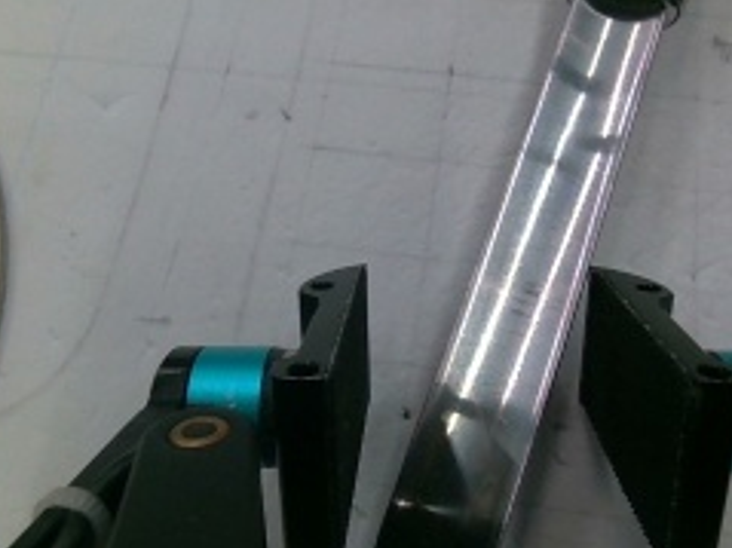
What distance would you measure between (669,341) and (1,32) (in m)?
0.147

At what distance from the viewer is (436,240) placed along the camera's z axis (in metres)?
0.121

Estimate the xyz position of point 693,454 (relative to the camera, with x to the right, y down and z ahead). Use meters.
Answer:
(0.034, 0.019, 0.065)

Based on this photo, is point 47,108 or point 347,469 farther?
point 47,108

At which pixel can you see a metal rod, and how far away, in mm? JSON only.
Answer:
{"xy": [531, 277], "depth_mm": 106}

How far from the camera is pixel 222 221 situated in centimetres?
12.7

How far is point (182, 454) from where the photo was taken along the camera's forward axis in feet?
0.212

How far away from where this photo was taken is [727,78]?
12.5 cm

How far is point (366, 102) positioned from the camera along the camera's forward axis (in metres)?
0.132

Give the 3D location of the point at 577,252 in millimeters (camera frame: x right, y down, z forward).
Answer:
(37, -4, 115)

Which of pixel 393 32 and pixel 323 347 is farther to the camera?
pixel 393 32

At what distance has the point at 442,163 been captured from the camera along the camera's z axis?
4.95 inches

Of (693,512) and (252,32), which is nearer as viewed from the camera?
(693,512)

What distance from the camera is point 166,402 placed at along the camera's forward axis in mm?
78

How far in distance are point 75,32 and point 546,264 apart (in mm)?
110

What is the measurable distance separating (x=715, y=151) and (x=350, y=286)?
7.8cm

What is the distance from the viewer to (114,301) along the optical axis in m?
0.124

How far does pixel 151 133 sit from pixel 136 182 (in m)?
0.011
